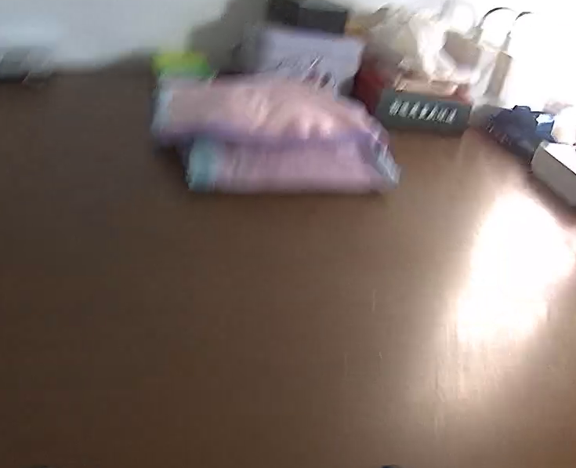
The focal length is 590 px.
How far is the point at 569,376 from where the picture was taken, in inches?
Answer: About 10.3 inches.
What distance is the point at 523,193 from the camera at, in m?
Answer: About 0.426 metres.
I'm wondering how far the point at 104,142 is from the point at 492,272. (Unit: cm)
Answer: About 25.4 centimetres.
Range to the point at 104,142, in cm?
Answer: About 36.8 centimetres.
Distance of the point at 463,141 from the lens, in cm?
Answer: About 48.6 centimetres.
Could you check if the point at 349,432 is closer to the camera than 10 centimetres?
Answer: Nope.
